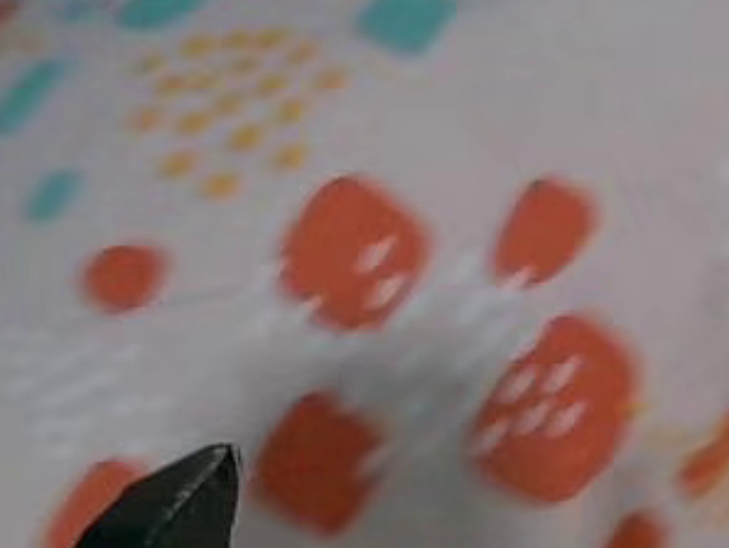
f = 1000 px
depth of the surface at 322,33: 26.4 cm
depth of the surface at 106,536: 8.8 cm
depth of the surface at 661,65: 26.7 cm
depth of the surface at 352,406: 22.6 cm
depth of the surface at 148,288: 24.1 cm
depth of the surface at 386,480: 22.0 cm
